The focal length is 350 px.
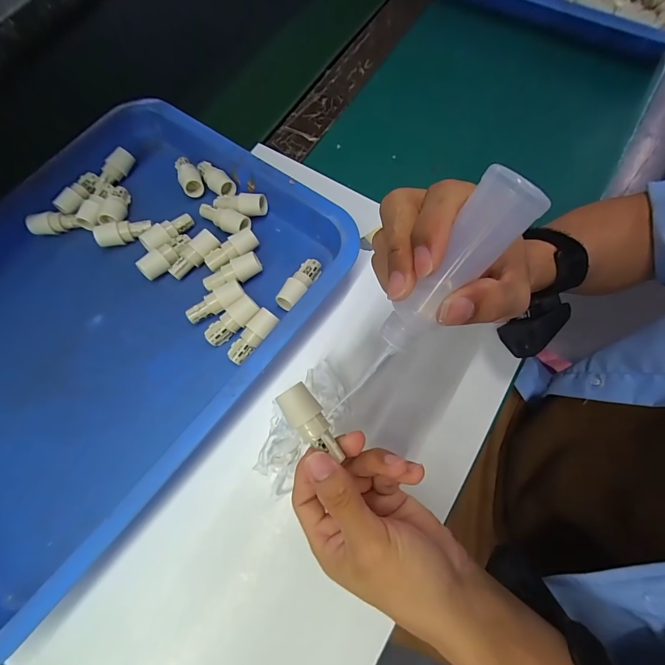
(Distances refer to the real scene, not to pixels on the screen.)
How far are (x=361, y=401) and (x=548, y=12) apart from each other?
0.511 m

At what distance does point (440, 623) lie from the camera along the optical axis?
17.7 cm

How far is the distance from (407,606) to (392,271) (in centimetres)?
17.1

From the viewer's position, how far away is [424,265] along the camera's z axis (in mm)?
156

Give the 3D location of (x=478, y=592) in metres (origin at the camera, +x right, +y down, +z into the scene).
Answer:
(0.080, 0.142, 0.190)

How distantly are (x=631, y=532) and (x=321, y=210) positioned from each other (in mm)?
353

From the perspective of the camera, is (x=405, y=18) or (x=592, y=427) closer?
(x=592, y=427)

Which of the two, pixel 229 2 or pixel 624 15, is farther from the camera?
pixel 229 2

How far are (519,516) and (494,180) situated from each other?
14.08 inches

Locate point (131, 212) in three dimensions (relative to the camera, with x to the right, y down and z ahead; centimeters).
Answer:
(-22.3, -13.3, 38.5)

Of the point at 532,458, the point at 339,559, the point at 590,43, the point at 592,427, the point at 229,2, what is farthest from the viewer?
the point at 229,2

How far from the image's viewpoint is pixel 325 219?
321mm

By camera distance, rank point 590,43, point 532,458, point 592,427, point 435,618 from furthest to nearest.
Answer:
point 590,43, point 532,458, point 592,427, point 435,618

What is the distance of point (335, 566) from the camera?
20.1 cm

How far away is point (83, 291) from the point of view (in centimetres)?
34.7

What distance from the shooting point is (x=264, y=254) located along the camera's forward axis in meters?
0.345

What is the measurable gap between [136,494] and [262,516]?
10.0 centimetres

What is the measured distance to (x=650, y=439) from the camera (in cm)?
26.7

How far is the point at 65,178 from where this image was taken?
37.8 cm

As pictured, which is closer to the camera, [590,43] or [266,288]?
[266,288]

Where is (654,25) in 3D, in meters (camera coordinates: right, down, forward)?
(0.371, -0.353, 0.400)

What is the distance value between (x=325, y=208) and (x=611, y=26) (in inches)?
16.82

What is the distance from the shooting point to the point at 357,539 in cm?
18.4
